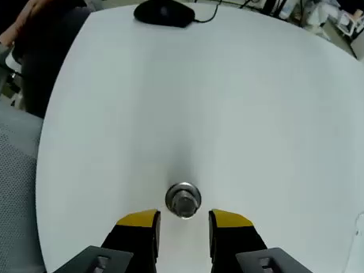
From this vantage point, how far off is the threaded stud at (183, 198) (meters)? 0.116 m
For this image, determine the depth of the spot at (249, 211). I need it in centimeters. 17.7 cm
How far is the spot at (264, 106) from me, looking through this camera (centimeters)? 21.2 cm
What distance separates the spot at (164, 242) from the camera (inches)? 6.5 in
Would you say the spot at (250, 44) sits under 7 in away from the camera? no
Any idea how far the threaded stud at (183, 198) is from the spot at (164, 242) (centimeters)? 9.5 cm
